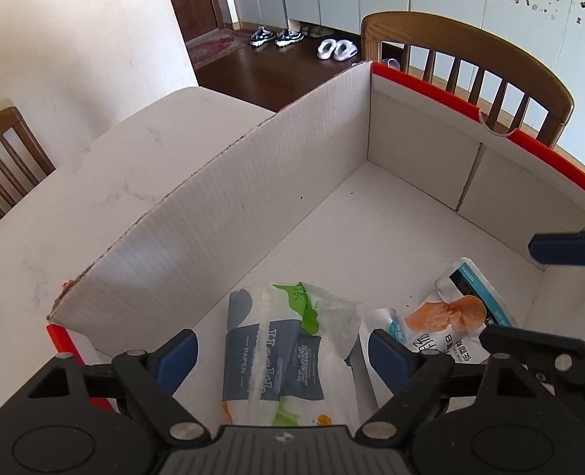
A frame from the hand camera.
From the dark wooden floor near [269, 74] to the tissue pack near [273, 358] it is 208.7 centimeters.
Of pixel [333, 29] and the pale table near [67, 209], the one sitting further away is pixel [333, 29].
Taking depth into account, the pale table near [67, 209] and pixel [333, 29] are 222.4 centimeters apart.
